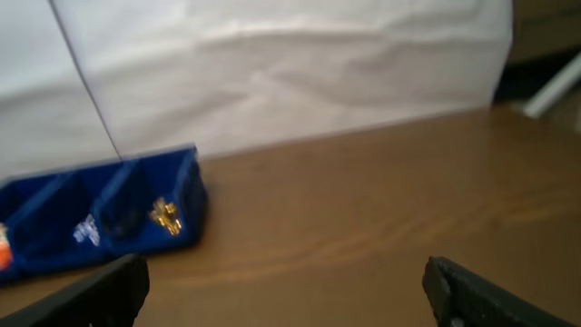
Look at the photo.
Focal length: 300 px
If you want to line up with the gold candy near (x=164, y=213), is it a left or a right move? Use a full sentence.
To bring the tool in line with the gold candy near (x=164, y=213), nudge it left.

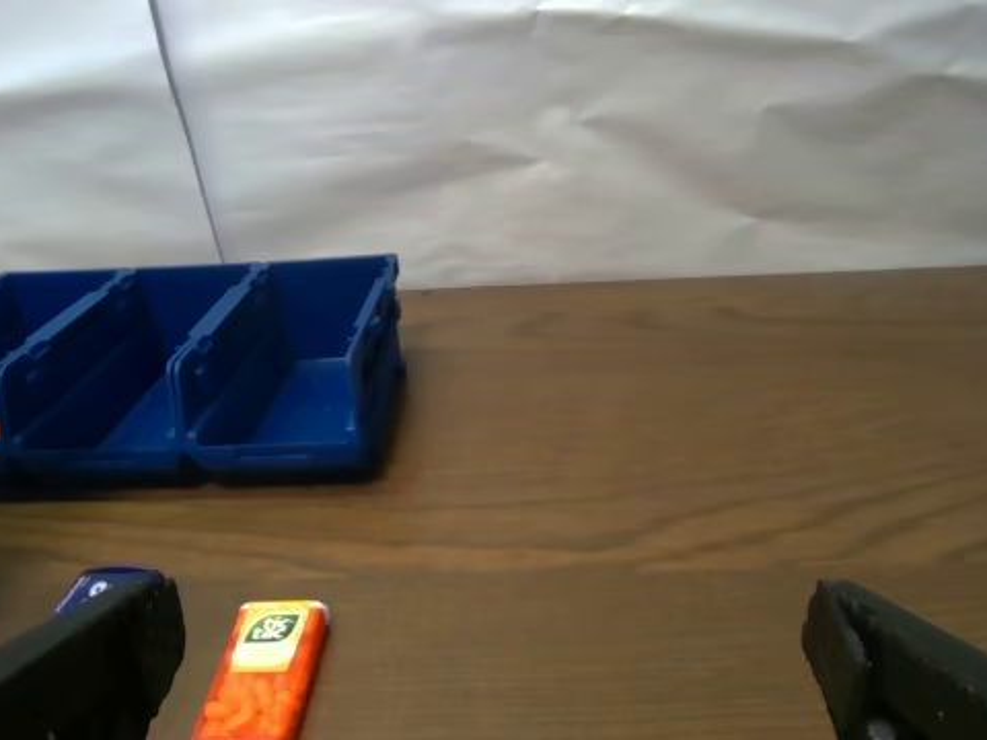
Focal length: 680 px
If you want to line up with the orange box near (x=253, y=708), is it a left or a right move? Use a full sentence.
To bring the tool in line with the orange box near (x=253, y=708), nudge it left.

